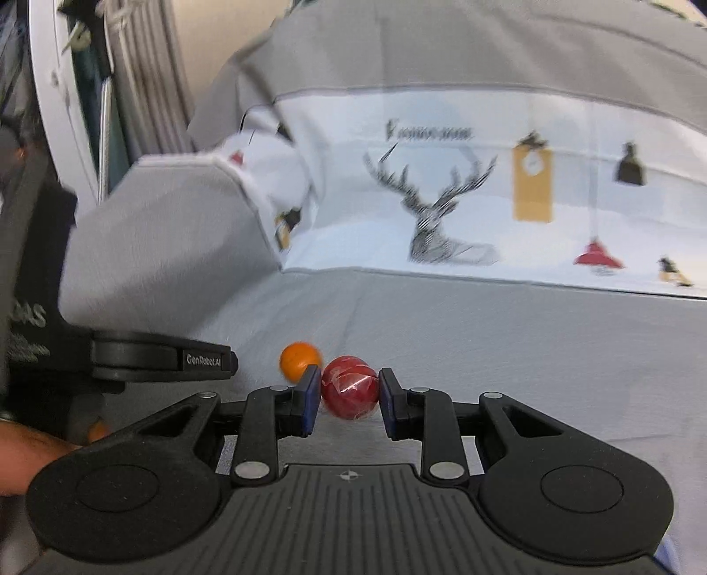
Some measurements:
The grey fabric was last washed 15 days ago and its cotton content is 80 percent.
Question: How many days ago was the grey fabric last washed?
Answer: 15 days ago

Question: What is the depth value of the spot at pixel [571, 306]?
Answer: 322 mm

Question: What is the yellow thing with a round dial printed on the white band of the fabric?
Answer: It looks like a picture of a clock.

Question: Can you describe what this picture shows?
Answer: A black gripper holds a shiny red round object between its fingers, with a small orange round object behind it, in front of grey fabric with a white band printed with a deer and other designs.

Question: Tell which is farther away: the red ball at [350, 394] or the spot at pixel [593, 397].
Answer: The spot at pixel [593, 397]

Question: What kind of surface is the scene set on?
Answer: Grey fabric with a printed white band

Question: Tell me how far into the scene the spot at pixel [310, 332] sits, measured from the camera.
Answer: 354 mm

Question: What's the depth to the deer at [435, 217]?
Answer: 471 mm

